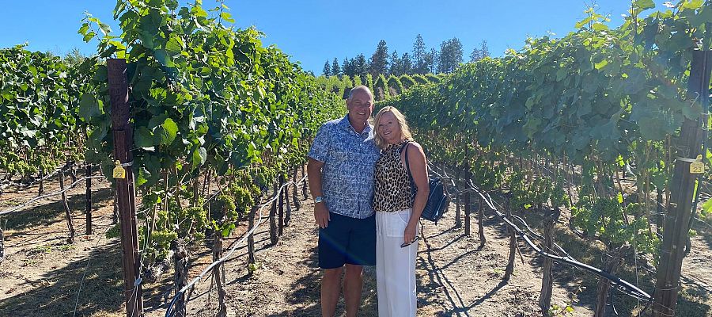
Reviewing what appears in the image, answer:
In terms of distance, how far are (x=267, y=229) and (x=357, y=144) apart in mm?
4244

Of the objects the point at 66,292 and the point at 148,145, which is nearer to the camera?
the point at 148,145

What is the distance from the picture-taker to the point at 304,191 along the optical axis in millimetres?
8820

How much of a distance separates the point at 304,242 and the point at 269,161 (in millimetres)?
1328

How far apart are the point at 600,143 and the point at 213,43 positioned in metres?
2.53

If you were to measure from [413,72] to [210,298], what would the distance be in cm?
7460

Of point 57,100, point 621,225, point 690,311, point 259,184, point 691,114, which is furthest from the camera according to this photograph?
point 57,100

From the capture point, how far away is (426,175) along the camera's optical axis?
2.75 m

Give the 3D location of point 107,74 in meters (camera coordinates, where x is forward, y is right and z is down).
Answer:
(2.14, -1.21, -0.41)

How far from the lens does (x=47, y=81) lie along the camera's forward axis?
6.72 metres

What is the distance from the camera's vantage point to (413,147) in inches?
109

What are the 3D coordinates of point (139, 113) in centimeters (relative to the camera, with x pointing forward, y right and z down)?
(231, -114, -23)

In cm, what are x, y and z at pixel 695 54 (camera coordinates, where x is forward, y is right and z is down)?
(184, 142, -44)

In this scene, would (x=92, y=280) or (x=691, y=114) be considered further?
(x=92, y=280)

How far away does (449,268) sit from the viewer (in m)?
5.21

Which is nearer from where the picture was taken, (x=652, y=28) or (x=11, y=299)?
(x=652, y=28)

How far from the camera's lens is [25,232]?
6539 millimetres

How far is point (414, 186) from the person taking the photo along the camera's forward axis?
9.36ft

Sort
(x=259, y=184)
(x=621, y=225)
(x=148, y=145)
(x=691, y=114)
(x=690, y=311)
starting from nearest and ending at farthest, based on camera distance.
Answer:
1. (x=691, y=114)
2. (x=148, y=145)
3. (x=621, y=225)
4. (x=690, y=311)
5. (x=259, y=184)

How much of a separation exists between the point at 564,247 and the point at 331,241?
4.17 m

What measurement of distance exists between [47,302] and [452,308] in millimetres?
3873

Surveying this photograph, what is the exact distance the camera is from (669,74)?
2.02m

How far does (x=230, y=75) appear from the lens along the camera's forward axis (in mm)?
3051
